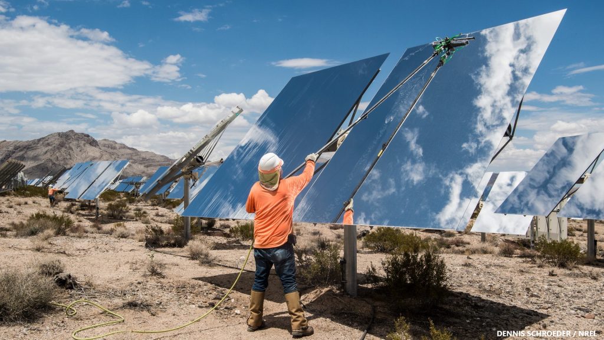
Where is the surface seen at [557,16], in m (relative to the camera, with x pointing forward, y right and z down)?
(5.66, 3.38, -2.03)

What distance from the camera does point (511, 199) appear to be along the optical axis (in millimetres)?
13086

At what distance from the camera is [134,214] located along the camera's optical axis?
29234 millimetres

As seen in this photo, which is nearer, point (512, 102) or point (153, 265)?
point (512, 102)

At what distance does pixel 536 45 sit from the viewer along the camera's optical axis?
5.71m

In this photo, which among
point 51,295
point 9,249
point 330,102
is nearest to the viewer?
point 51,295

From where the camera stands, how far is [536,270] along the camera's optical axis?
12.4 metres

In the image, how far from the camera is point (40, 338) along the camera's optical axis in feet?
19.9

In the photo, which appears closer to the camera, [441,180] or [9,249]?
[441,180]

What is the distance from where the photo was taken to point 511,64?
5.87 meters

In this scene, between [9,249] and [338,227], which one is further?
[338,227]

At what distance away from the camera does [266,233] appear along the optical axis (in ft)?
20.2

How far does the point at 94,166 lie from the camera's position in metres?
31.2

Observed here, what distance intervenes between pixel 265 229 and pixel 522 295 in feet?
20.7

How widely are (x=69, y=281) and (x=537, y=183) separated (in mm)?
13169

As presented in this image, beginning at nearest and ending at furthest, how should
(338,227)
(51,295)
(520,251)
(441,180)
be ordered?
(441,180) → (51,295) → (520,251) → (338,227)

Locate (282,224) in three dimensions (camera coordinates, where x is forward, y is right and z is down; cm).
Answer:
(614, -28, 78)

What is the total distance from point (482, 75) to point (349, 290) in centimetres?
446

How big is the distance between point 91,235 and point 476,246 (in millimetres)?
15992

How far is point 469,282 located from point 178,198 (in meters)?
15.0

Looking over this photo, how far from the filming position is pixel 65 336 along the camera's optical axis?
619cm

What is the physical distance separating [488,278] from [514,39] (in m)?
6.98

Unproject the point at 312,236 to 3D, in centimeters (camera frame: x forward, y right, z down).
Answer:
(2044, 49, 320)
